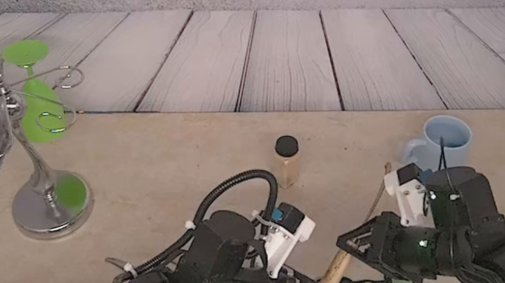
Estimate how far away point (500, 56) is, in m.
1.165
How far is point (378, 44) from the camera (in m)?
1.139
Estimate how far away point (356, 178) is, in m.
1.139
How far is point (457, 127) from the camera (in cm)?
111.2
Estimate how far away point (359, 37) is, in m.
1.133
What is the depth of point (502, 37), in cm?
113.4
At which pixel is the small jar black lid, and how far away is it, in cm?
(286, 145), 105.5 cm
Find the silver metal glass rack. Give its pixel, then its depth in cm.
(48, 203), 107.0 cm
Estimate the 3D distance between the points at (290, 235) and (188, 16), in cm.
55.3
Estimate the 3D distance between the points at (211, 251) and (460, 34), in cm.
76.9
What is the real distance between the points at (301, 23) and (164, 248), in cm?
60.9
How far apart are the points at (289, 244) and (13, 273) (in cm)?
54.8
